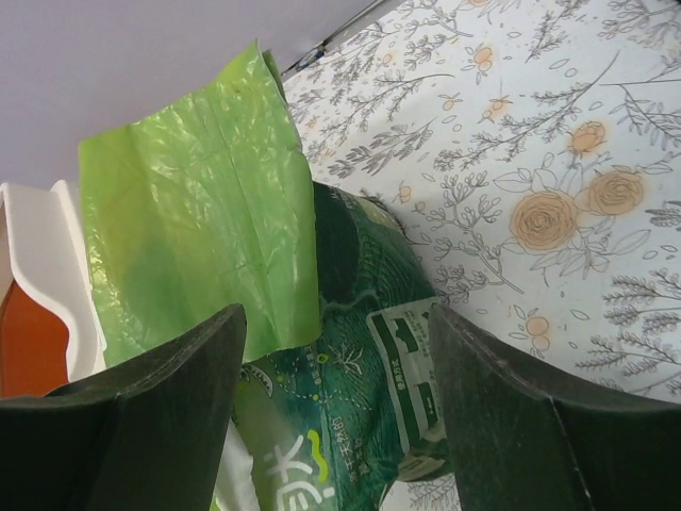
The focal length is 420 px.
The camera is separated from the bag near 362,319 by 9 in.
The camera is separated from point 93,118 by 23 in.
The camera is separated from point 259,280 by 8 in.
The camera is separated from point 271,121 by 7 in.
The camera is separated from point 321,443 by 8 in.
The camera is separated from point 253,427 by 8 in.
